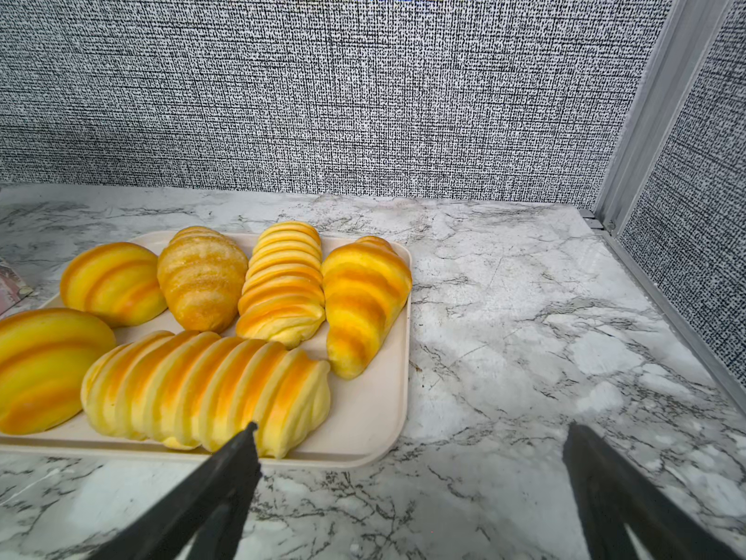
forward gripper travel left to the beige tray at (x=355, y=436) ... 73 mm
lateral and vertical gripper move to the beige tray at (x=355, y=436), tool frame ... 37 mm left, 89 mm down
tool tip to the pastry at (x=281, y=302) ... 175 mm
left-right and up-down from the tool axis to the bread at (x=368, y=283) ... 36 mm left, 30 mm down
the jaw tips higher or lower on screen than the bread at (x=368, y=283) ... lower
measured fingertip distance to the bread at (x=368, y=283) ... 162 mm
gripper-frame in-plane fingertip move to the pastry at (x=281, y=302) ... 100 mm left, 37 mm down
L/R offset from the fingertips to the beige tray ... 37 mm left
